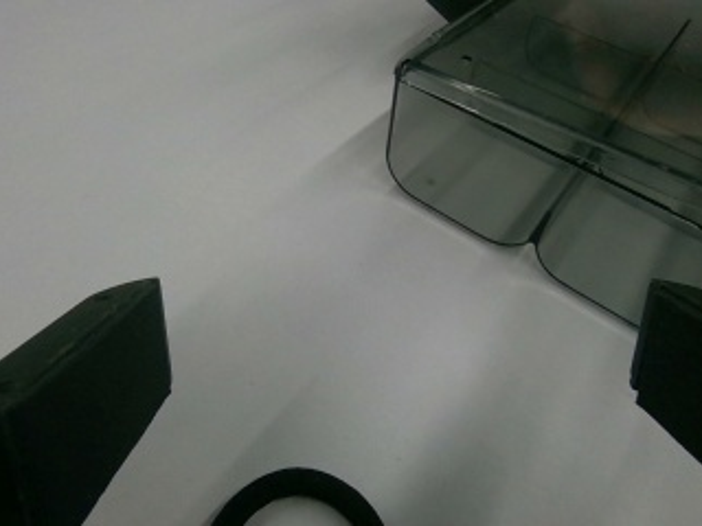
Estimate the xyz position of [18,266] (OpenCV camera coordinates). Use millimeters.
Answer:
(-107, 1, 153)

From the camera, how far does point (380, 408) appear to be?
133 millimetres

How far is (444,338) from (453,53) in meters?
0.10

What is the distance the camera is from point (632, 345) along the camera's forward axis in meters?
0.15

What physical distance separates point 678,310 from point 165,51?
0.25 meters

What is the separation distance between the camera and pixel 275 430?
12.7cm

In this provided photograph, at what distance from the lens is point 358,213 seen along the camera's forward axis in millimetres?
178

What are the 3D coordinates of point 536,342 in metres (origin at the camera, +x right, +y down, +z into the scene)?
(0.059, 0.025, 0.149)

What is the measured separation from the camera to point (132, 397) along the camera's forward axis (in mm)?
79

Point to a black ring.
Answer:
[299, 498]

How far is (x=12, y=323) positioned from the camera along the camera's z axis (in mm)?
141

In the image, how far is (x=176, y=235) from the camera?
165mm

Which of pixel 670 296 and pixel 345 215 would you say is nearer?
pixel 670 296

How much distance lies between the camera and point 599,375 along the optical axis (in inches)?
5.65

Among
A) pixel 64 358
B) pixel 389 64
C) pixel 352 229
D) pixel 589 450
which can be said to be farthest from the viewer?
pixel 389 64

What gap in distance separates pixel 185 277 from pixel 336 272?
0.161 feet

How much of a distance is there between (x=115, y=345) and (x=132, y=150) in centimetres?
13.9

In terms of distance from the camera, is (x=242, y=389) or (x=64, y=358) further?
(x=242, y=389)
